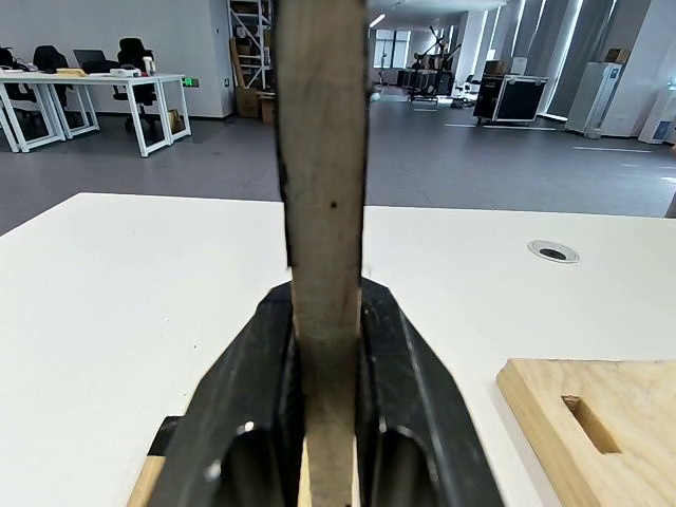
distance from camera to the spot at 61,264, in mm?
345 mm.
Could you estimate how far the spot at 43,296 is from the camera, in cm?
30.1 cm.
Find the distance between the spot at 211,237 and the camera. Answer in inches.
16.3 in.
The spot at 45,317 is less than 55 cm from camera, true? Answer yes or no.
Yes.
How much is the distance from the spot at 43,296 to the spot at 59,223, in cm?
17.5 cm.
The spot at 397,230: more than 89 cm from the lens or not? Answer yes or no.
No.
